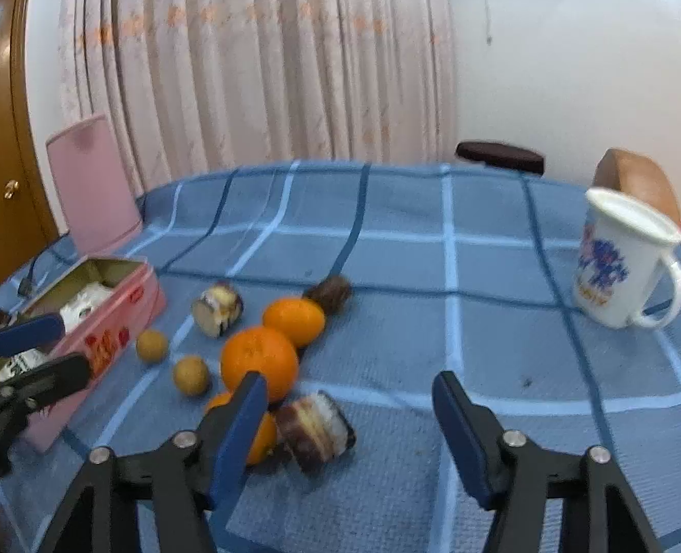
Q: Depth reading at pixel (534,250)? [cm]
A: The depth is 29.4 centimeters.
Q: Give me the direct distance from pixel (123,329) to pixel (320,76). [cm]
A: Best guess: 144.3 centimeters.
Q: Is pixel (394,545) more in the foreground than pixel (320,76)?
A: yes
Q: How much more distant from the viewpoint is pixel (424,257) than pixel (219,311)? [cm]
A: 8.0 centimeters behind.
